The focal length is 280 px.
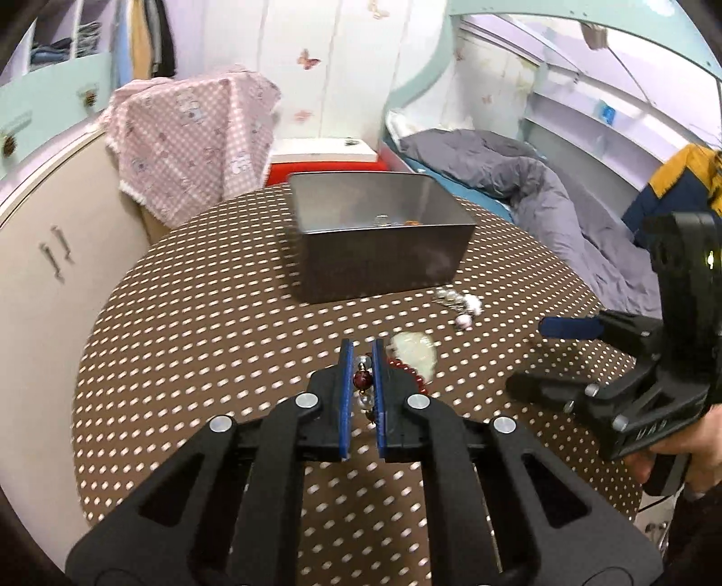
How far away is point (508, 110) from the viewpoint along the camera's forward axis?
1610 millimetres

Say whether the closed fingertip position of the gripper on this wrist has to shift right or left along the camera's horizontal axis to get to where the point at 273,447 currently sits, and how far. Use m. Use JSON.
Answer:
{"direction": "left", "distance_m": 0.021}

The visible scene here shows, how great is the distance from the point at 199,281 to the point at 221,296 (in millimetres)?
31

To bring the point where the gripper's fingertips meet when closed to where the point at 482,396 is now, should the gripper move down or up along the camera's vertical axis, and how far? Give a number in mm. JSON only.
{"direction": "down", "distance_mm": 50}

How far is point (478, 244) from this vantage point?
1.030 feet

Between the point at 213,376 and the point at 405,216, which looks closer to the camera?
the point at 213,376

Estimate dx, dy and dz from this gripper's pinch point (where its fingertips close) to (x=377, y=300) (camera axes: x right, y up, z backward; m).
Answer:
(0.013, 0.017, -0.098)

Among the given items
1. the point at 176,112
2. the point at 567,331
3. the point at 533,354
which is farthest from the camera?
the point at 176,112

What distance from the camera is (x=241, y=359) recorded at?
0.566ft

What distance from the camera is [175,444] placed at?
11.8cm

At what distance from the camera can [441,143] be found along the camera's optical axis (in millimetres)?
1305

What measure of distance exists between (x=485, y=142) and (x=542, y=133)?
0.772 metres

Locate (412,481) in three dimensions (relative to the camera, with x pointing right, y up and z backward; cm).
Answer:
(2.9, -11.8, -12.9)

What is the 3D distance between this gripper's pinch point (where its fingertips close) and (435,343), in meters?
0.096

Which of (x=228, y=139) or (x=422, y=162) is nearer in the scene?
(x=228, y=139)

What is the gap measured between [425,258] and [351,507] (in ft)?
0.606

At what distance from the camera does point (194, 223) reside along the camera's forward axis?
0.270 m

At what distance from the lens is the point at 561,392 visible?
0.349ft

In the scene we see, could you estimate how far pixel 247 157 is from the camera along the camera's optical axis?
2.564 ft

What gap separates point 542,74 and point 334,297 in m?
2.387

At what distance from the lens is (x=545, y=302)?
0.844 feet

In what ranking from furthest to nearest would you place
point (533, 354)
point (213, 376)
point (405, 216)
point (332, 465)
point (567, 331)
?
1. point (405, 216)
2. point (533, 354)
3. point (567, 331)
4. point (213, 376)
5. point (332, 465)

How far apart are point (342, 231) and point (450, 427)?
0.137 m

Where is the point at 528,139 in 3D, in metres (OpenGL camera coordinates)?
(1.342, 1.127, -1.764)

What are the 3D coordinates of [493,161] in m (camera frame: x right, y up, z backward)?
(0.616, 0.556, -1.131)

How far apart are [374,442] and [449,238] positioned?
158 mm

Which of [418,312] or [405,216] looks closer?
[418,312]
